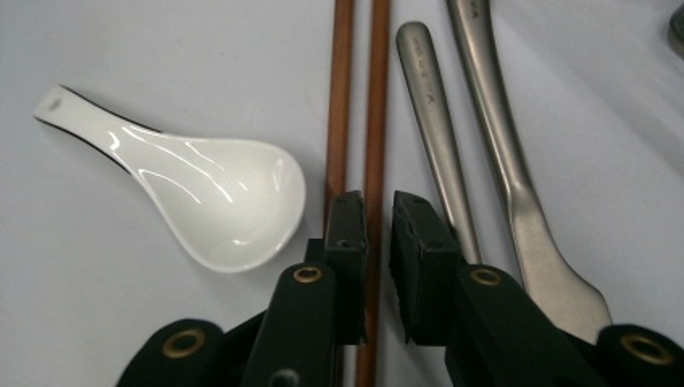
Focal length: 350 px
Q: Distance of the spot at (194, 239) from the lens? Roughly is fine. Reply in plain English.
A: I'd estimate 11 centimetres.
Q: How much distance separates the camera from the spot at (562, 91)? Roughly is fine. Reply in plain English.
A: The spot at (562, 91) sits about 12 centimetres away.
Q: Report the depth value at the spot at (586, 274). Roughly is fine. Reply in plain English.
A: Its depth is about 10 centimetres.
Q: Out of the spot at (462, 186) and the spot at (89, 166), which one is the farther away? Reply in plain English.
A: My answer is the spot at (89, 166).
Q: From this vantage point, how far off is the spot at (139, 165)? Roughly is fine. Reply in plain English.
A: Approximately 12 centimetres.
